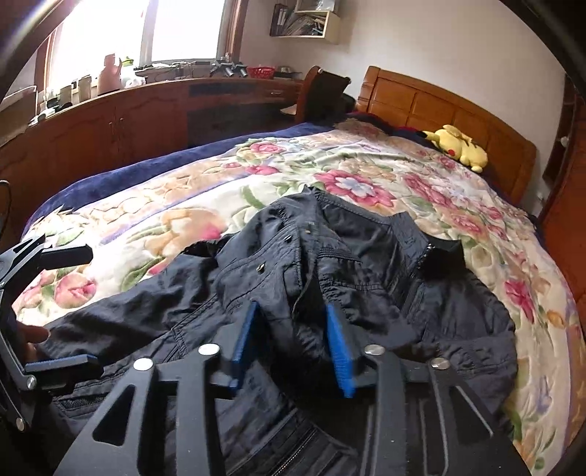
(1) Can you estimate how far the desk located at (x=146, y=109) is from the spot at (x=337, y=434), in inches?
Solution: 46.9 inches
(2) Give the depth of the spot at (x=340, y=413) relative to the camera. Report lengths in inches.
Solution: 7.0 inches
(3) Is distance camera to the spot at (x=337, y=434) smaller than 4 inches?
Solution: No
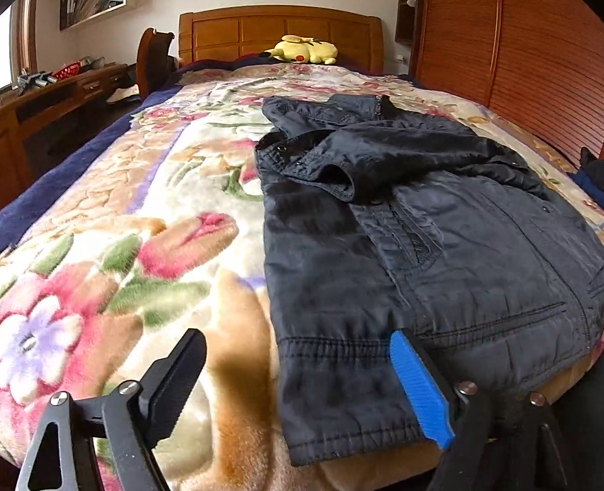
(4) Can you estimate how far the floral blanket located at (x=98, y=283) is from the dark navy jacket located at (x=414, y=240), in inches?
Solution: 9.1 inches
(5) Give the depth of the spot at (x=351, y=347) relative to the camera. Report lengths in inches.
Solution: 4.2 inches
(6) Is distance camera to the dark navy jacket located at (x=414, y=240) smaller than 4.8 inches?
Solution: No
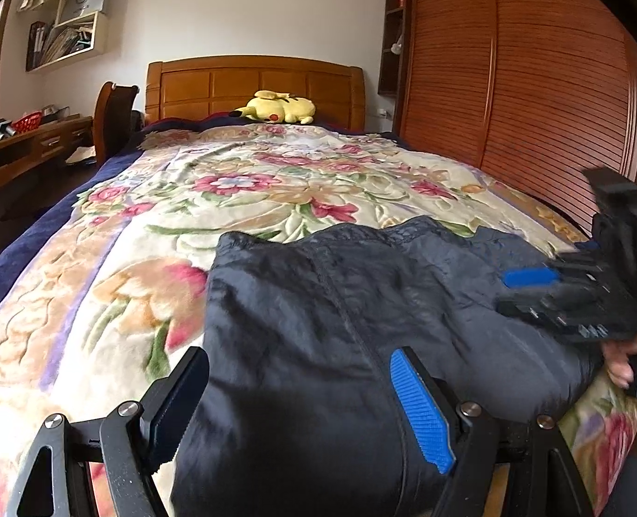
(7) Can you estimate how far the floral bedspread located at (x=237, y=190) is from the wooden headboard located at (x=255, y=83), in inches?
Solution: 52.3 inches
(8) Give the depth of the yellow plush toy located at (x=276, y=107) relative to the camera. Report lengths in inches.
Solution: 55.6 inches
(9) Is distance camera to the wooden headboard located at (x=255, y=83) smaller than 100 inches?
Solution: Yes
